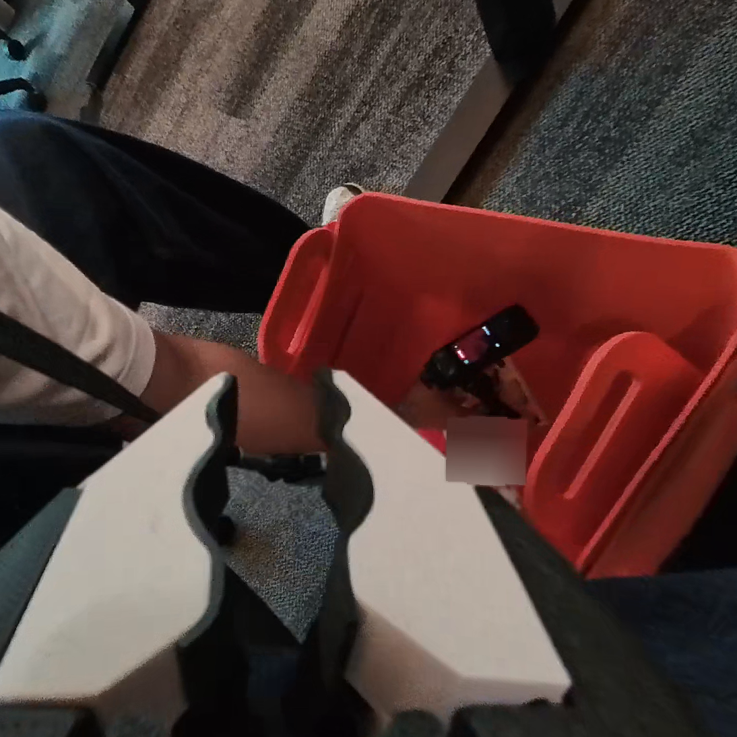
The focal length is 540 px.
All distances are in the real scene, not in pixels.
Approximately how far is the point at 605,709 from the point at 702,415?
1.454ft

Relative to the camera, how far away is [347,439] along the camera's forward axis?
106 millimetres

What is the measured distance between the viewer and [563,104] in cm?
89.2

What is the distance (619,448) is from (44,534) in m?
0.488

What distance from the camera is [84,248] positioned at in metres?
0.535

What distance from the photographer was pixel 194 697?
0.067 meters

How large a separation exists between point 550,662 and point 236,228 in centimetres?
68.6

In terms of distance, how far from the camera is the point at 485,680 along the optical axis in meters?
0.063

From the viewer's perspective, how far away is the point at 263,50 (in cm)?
126.4

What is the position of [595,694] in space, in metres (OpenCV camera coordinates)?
(0.026, 0.038, 0.064)

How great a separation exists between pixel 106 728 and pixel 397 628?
0.037 m

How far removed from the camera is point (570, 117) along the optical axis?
2.891 ft

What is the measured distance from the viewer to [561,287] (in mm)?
636

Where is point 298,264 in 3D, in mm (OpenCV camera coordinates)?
(-86, -112, 619)

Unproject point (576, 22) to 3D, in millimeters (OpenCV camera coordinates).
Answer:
(285, -493, 925)

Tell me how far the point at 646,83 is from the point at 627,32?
9.3 cm

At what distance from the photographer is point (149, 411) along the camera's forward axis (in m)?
0.289
